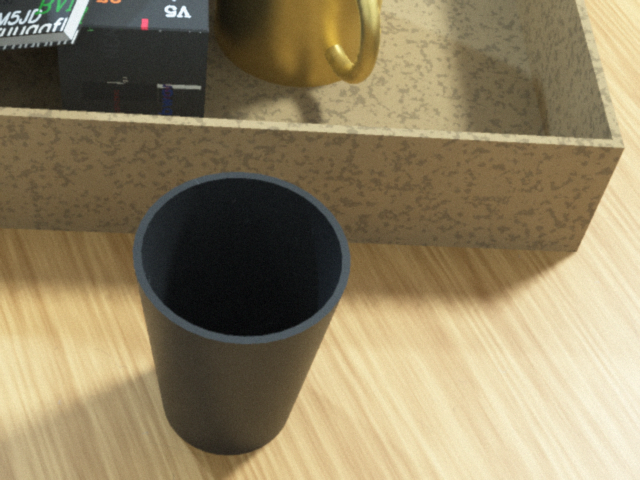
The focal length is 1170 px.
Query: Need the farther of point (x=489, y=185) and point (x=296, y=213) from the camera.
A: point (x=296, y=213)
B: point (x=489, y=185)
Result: B
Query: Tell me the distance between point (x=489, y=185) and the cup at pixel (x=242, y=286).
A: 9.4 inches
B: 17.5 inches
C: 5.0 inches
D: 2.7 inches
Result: C
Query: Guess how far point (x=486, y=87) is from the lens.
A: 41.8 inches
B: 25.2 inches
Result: B
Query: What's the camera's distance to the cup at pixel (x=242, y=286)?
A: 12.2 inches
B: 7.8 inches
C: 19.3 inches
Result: C
